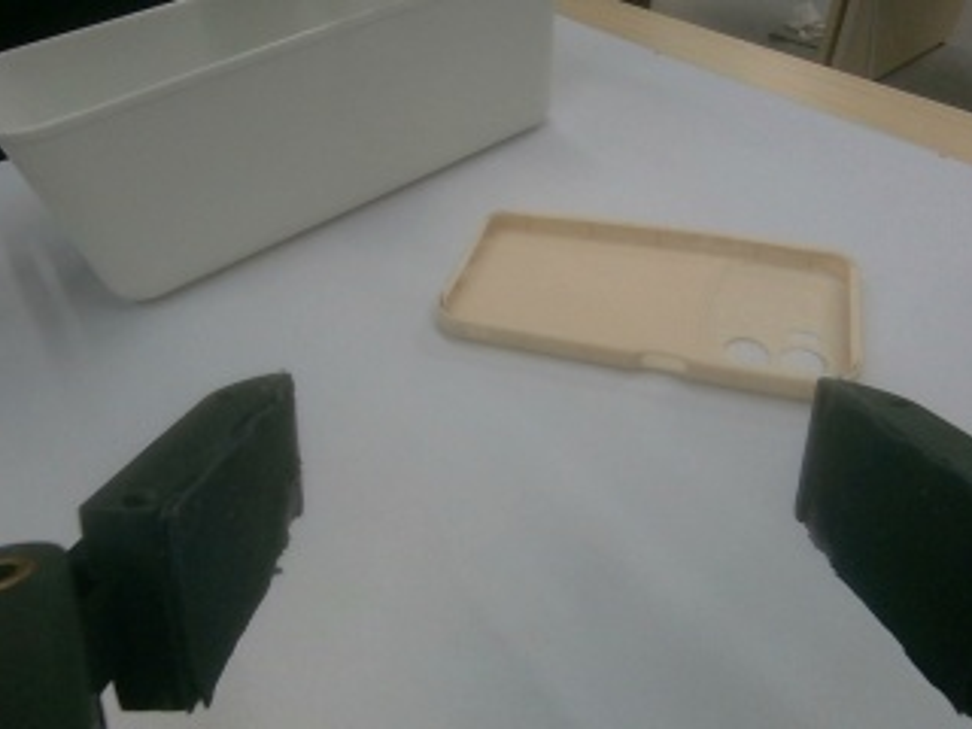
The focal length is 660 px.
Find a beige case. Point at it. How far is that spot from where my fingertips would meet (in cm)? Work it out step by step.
Where the fingertips would meet: at (540, 403), depth ~ 11.2 cm
Beige case: at (709, 308), depth ~ 28.0 cm
Forward = object depth - fingertip depth = 28.0 - 11.2 = 16.8 cm
Right of the fingertips ~ 8.5 cm
Down from the fingertips ~ -3.0 cm
Total distance = sqrt(forward**2 + right**2 + down**2) = sqrt(16.8**2 + 8.5**2 + (-3.0)**2) = 19.1 cm
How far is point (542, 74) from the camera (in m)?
0.37
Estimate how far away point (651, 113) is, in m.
0.40
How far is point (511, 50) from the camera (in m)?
0.35
